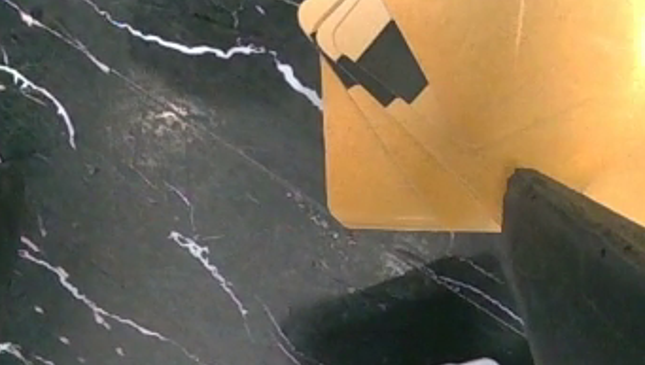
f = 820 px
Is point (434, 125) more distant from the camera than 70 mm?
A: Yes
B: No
A
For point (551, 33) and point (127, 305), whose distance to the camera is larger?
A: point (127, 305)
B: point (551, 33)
A
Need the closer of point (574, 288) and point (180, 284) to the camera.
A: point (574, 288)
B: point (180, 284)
A
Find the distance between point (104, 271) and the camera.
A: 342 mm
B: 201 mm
B
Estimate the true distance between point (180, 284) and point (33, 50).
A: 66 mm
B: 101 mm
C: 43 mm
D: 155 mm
A
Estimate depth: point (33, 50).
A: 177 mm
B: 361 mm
A
